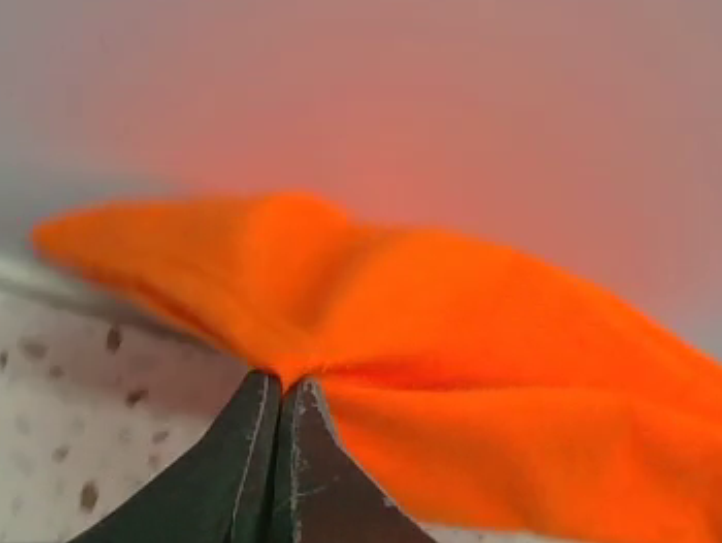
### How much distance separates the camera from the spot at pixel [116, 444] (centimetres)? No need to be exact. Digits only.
55

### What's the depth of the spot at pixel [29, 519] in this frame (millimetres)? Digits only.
497

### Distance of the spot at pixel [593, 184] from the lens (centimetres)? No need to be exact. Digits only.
54

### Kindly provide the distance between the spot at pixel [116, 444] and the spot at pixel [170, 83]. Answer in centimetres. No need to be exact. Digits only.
26

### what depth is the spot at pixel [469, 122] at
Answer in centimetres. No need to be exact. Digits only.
49

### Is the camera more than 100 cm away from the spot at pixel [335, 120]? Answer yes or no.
no

